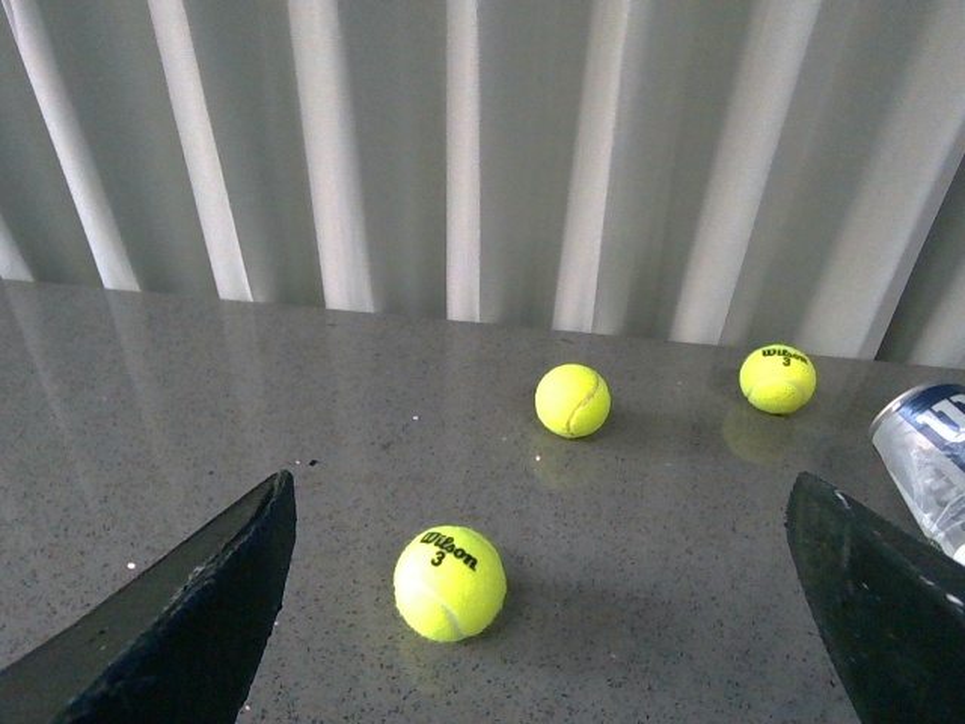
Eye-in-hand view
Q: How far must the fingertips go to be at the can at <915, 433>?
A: 43.0 cm
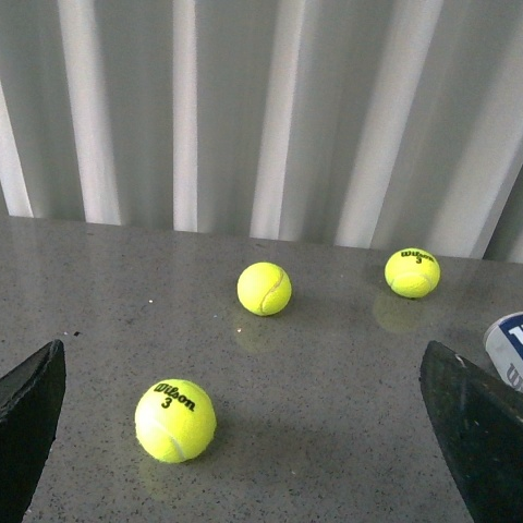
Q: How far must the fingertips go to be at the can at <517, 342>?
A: 42.0 cm
